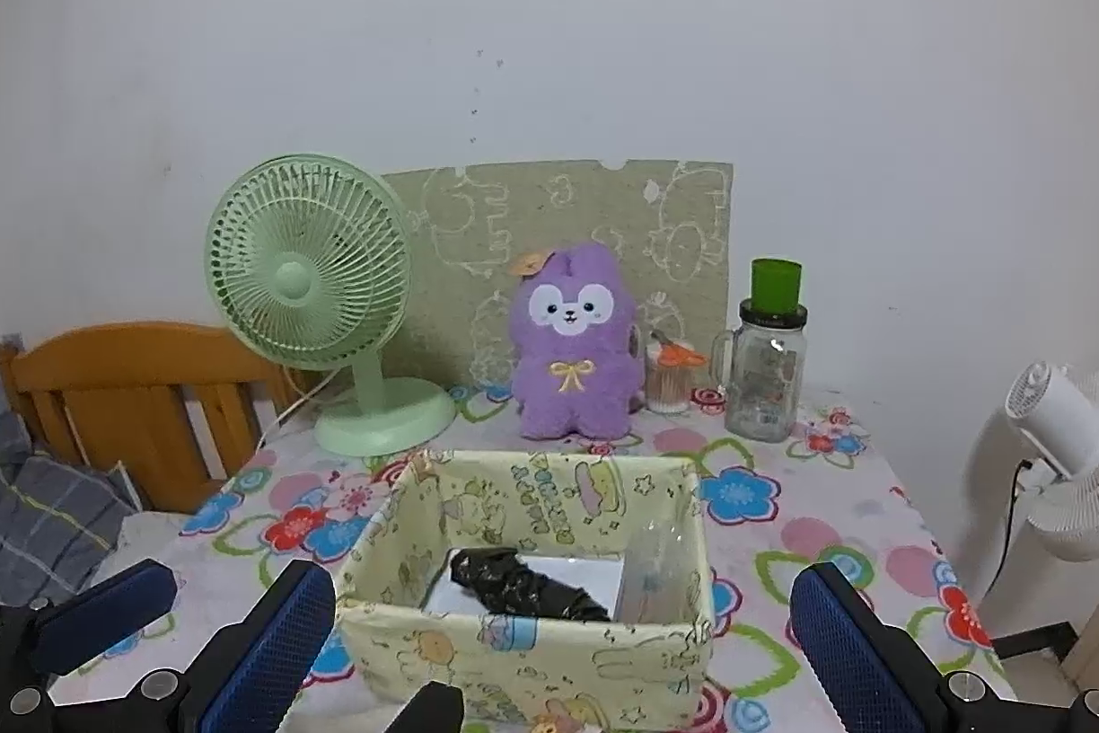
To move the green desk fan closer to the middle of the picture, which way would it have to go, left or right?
right
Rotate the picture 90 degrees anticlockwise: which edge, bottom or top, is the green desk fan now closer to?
bottom
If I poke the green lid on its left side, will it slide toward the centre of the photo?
no
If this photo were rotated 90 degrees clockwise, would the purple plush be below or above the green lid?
above
